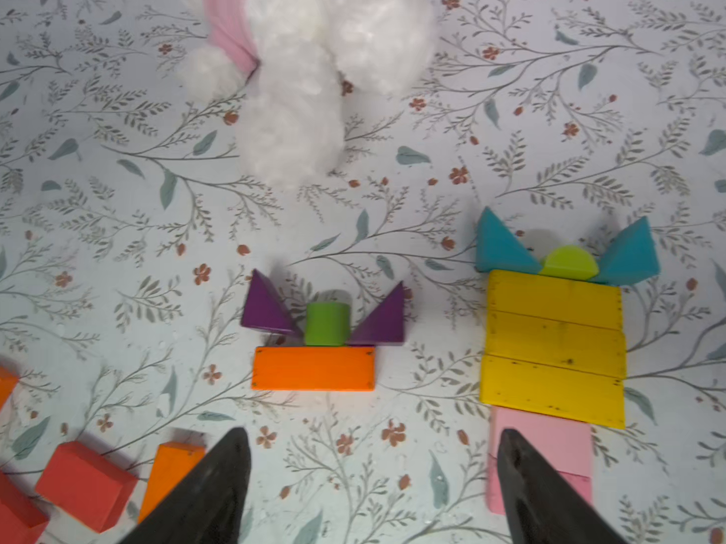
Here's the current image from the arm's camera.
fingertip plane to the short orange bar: 12.1 cm
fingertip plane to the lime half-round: 14.7 cm
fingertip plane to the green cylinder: 14.1 cm
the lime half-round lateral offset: Right: 13.6 cm
